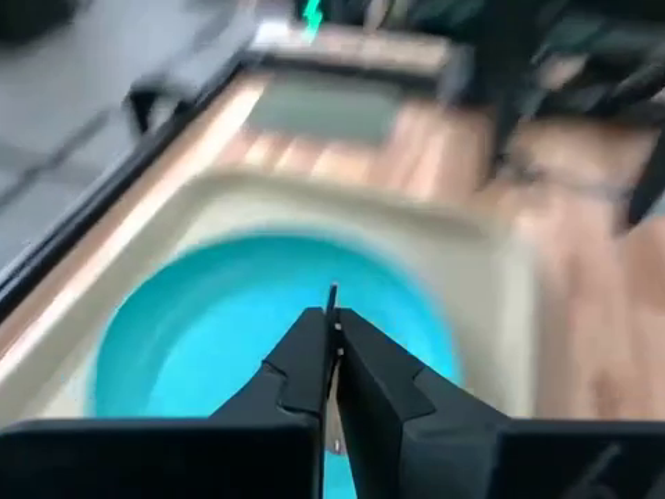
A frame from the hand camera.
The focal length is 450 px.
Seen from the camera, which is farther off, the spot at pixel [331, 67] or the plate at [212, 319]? spot at pixel [331, 67]
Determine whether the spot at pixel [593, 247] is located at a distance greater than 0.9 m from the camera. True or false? false
